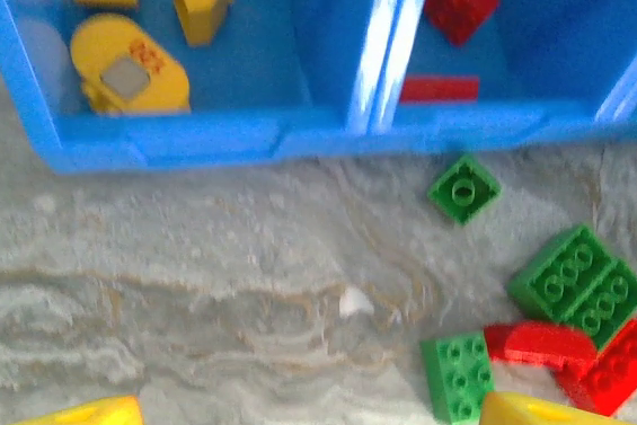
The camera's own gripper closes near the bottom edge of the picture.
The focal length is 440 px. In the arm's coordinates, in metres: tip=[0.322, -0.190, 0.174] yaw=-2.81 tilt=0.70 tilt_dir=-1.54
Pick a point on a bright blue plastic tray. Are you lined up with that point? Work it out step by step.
Bright blue plastic tray: at (162, 140)
Spot straight below the gripper: (241, 378)
Gap right in the picture ≈ -0.044 m
Gap up in the picture ≈ 0.109 m
Picture right, in the arm's axes = (cos(yaw), sin(yaw)) = (cos(-2.81), sin(-2.81)) = (-0.946, -0.326)
Picture up, in the arm's axes = (-sin(yaw), cos(yaw)) = (0.326, -0.946)
Move = gap right × picture right + gap up × picture up = -0.044 × (-0.946, -0.326) + 0.109 × (0.326, -0.946) = (0.077, -0.089) m
Goal = tip + move = (0.322, -0.190) + (0.077, -0.089) = (0.399, -0.279) m
Length of the move = √(0.077² + (-0.089)²) = 0.118 m
Lined up (within 0.02 m)? 0.118 ≥ 0.02, so no
